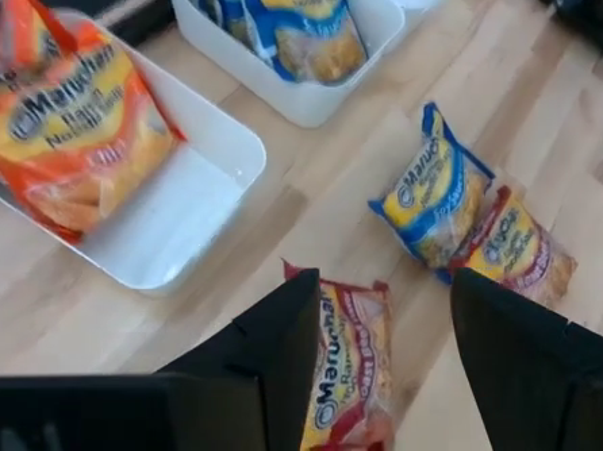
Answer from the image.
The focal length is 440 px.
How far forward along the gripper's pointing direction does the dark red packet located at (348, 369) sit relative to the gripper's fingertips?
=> 15.5 cm.
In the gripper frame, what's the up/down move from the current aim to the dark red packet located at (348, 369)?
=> 15.4 cm down.
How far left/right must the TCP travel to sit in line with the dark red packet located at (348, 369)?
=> 0.9 cm to the left.
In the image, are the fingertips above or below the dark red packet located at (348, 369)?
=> Above.
